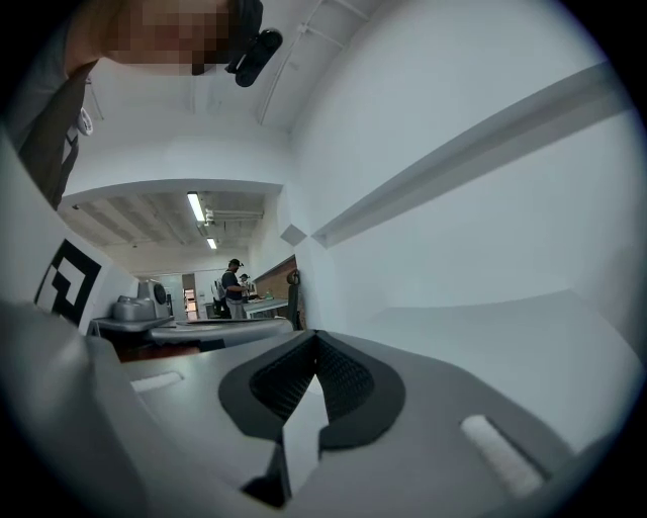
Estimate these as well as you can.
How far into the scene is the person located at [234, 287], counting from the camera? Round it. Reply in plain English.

The person located at [234, 287] sits about 2.6 meters away.

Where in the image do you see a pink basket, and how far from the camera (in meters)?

I can't see the pink basket here.

